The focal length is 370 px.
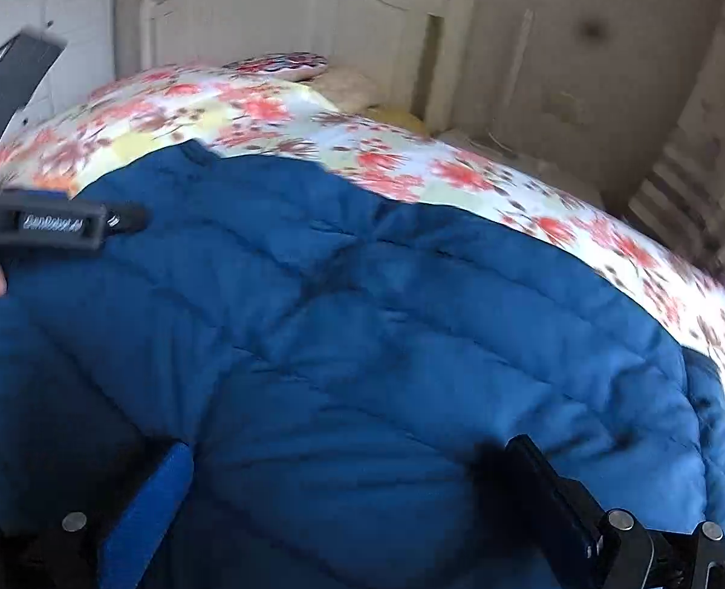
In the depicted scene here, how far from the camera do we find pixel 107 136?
33.1 cm

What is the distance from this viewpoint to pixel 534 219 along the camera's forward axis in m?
0.352

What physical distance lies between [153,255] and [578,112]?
1186mm

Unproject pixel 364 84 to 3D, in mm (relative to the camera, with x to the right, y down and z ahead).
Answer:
(13, -675, 1061)

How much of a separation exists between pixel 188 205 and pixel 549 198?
0.397m

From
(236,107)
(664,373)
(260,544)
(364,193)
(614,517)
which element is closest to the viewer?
(614,517)

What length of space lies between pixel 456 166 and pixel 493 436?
1.225 ft

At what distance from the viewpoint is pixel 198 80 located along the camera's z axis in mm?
462

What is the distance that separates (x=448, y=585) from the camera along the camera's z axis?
2.98 inches

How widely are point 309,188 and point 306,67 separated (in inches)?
37.85

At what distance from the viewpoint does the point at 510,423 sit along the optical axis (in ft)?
0.367

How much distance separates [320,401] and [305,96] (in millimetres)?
557

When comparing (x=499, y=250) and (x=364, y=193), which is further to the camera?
(x=364, y=193)

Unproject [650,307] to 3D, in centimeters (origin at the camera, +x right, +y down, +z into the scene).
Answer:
(27.7, 0.3, 28.0)

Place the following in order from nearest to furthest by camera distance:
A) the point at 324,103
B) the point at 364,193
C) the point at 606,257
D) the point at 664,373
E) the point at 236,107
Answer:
the point at 664,373 → the point at 364,193 → the point at 606,257 → the point at 236,107 → the point at 324,103

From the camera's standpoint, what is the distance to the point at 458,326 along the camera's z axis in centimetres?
13.9

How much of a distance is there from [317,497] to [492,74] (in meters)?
1.207

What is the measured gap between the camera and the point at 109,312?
0.130 metres

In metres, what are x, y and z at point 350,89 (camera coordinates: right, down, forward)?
(-0.031, -0.617, 1.001)

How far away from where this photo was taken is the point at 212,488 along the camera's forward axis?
9.1 centimetres

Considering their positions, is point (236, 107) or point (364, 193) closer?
point (364, 193)

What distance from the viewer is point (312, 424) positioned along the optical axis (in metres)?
0.105

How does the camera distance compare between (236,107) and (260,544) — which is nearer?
(260,544)
